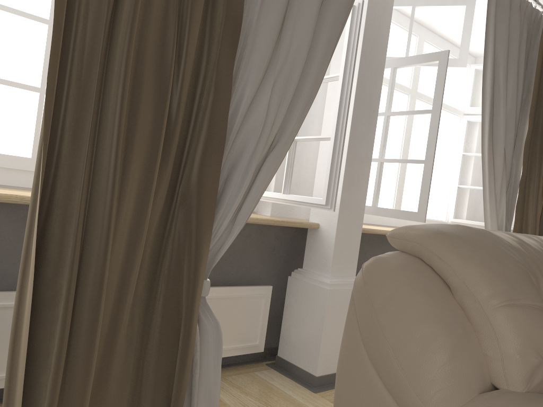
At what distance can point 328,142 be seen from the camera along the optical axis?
8.08 ft

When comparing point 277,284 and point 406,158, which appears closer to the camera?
point 277,284

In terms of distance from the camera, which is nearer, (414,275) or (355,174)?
(414,275)

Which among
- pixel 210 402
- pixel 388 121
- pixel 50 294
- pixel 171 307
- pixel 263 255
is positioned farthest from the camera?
pixel 388 121

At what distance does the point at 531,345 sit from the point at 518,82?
206 cm

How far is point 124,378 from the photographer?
4.33 feet

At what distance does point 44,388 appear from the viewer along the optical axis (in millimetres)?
1129

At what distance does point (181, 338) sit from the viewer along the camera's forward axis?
1.35 metres

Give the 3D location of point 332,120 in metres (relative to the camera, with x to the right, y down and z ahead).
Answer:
(0.32, -0.43, 2.46)

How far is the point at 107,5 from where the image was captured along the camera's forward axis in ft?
3.68

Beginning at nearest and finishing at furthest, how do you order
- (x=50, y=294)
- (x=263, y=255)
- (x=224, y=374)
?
(x=50, y=294) → (x=224, y=374) → (x=263, y=255)

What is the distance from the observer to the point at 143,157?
123 cm

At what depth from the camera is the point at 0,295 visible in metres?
1.66

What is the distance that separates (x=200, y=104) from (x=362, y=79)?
1230 mm

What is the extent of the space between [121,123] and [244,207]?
52cm

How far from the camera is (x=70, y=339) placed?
1.14 meters

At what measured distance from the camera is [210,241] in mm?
1471

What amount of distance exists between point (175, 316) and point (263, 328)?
116 centimetres

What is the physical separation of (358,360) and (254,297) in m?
1.18

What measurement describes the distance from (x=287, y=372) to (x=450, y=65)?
1.98 meters

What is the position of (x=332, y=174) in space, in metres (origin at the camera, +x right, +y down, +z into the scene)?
(0.26, -0.13, 2.03)

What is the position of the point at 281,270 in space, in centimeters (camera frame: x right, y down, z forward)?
(6, 37, 265)

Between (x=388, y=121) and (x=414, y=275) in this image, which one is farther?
(x=388, y=121)
